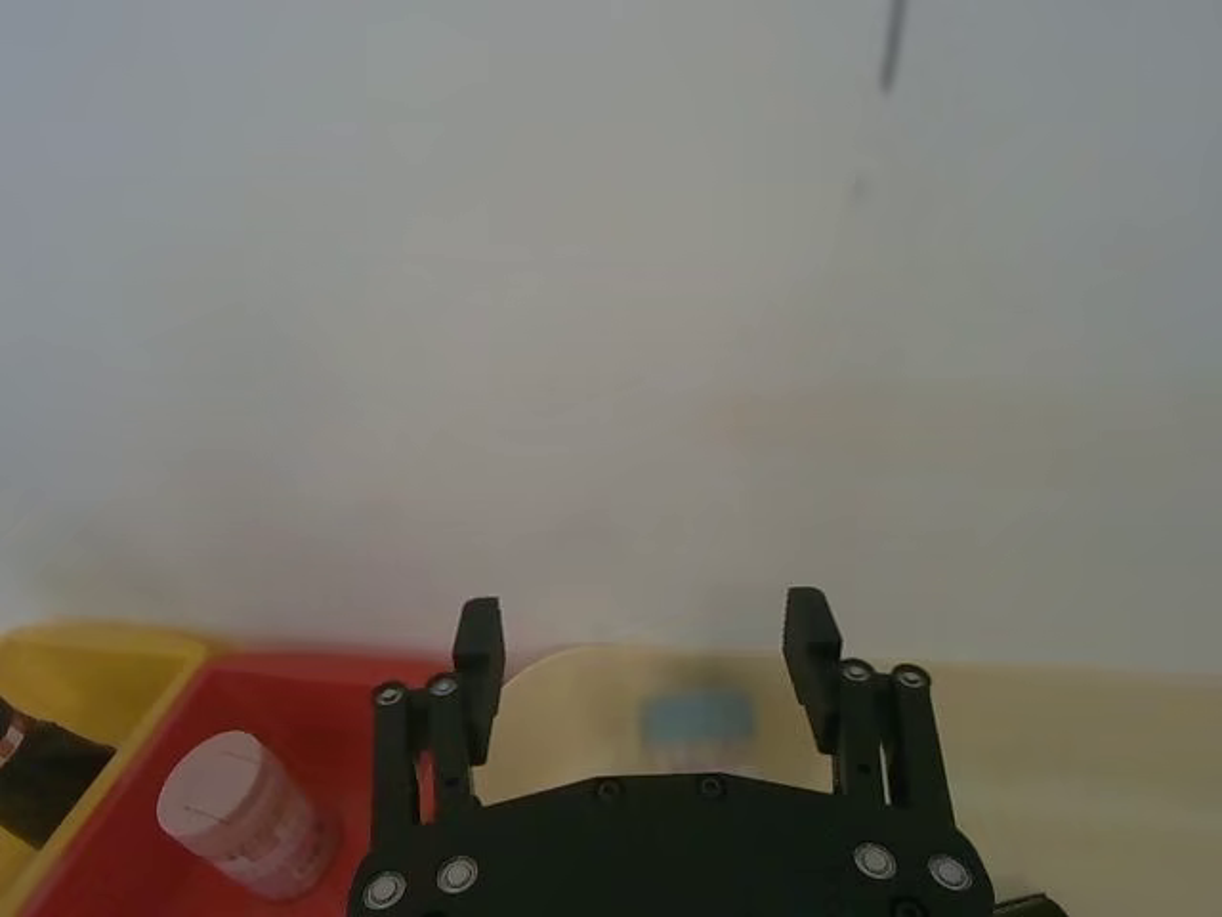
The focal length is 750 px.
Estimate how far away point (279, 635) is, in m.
0.436
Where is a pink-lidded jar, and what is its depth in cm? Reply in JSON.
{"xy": [231, 803], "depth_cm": 33.0}
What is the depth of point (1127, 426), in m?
0.219
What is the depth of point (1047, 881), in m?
0.304
